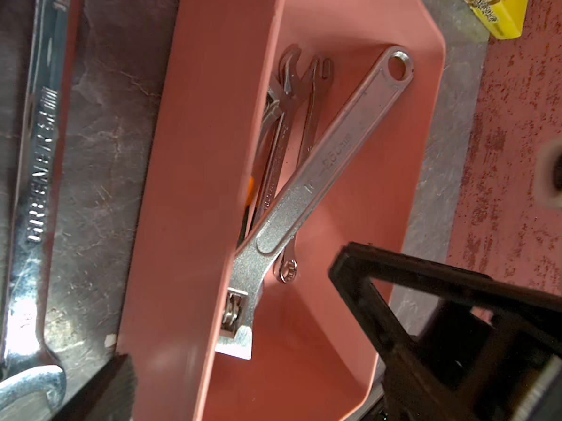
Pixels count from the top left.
> Between the spot at [416, 228] and the spot at [250, 299], which is nearer the lens?
[A] the spot at [416, 228]
[B] the spot at [250, 299]
B
> 3 in — is the spot at [224, 286] closer than that to the camera?
[A] No
[B] Yes
A
> depth from camera for the spot at [152, 237]
[A] 8.8 in
[B] 5.9 in
B
> Could you estimate how far the spot at [143, 381] is from the camera?
[A] 2.7 in
[B] 5.6 in
[C] 11.7 in
B
> From the camera's point of view, how much farther is the spot at [466, 10] than the spot at [526, 298]?
[A] 8.4 in
[B] 14.2 in
B
> Distance of the spot at [143, 381] relative to the spot at [526, 298]?
[A] 3.0 in
[B] 6.0 in
B
